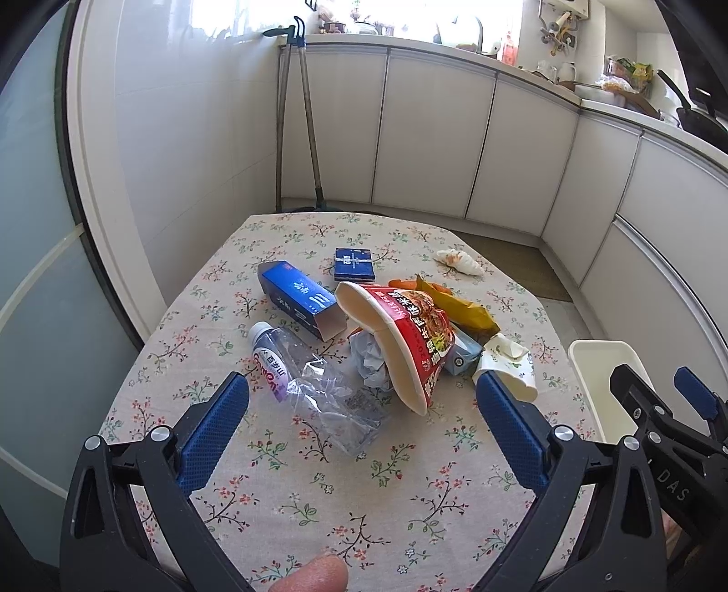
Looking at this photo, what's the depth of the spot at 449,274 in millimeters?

About 477 mm.

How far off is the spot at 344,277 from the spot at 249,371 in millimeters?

Around 175 mm.

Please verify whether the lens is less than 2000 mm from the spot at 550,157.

Yep

